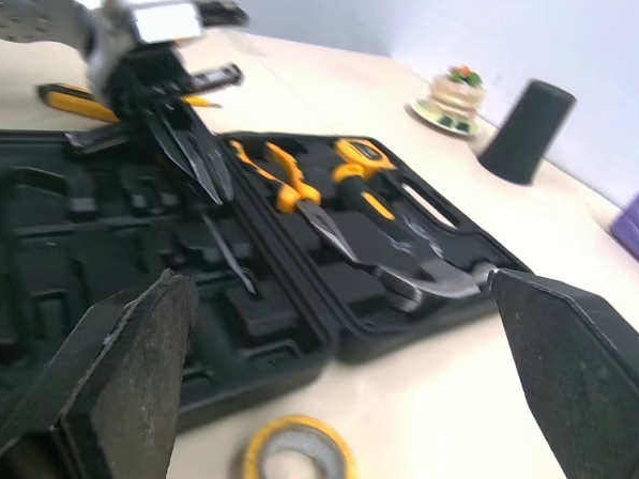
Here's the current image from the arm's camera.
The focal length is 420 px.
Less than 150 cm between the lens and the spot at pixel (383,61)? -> yes
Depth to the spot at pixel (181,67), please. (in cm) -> 27.8 cm.
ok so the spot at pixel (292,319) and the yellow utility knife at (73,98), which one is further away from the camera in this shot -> The yellow utility knife at (73,98) is more distant.
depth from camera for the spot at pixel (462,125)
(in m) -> It's 0.640 m away.
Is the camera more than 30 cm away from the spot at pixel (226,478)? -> no
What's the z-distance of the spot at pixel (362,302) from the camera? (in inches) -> Estimated at 9.8 in.
